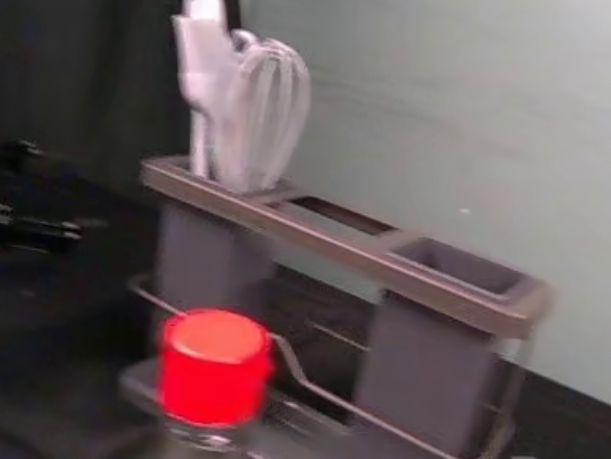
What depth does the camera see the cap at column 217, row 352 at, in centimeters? Approx. 17.0 cm.
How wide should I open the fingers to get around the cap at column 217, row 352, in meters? Approx. 0.031 m.
